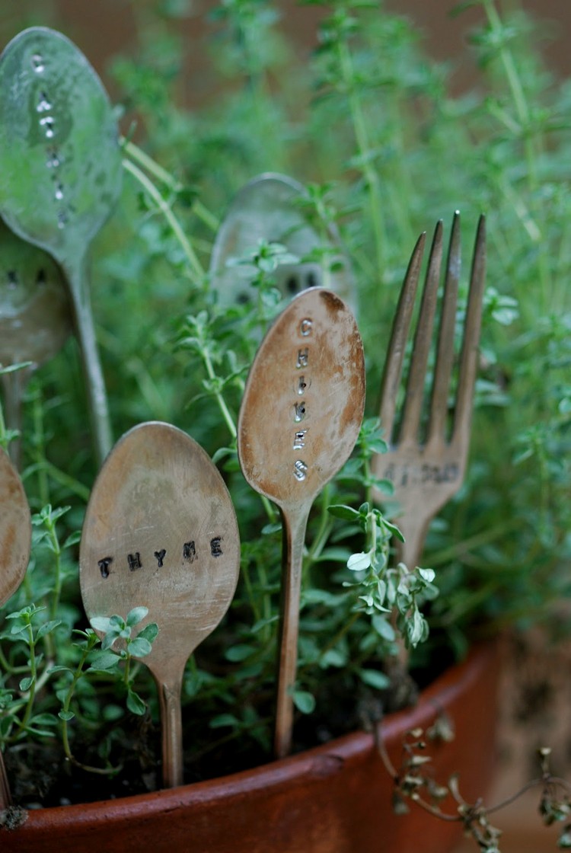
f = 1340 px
Operator: So how far away from us is the spoon handle near (289, 623) in this picture? (in inches) Leave out the unit.
Robot: 13.0
Operator: how about the metal fork near (416, 438), is it farther than 10 inches from the camera
Return a boolean.
Robot: True
Operator: Distance of the metal utensil near (299, 439) from the lens? (in inches) Leave out the unit.
Robot: 12.3
Operator: The point at (521, 493) vs the point at (62, 84): how much deeper into the scene is the first? (in inches) Leave out the unit.
Robot: 3.2
Operator: please estimate depth for the point at (218, 282)
(in inches) Leave out the unit.
Robot: 15.7
